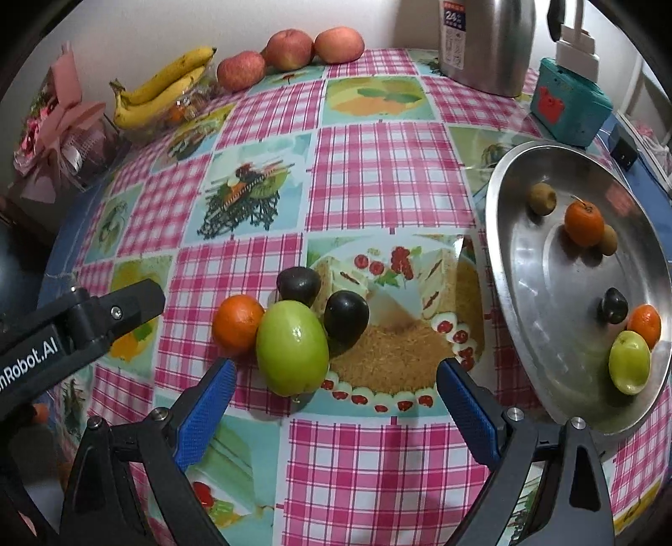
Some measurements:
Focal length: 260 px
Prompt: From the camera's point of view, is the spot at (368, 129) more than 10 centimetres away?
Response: Yes.

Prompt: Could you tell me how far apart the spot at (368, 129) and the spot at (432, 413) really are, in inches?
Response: Straight line: 9.0 inches.

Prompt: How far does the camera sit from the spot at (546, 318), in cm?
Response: About 12.5 centimetres.

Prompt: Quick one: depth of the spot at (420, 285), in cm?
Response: It's roughly 14.9 centimetres from the lens.

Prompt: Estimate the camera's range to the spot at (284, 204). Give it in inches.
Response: Around 7.4 inches.

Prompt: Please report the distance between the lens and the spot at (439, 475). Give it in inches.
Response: About 4.2 inches from the camera.

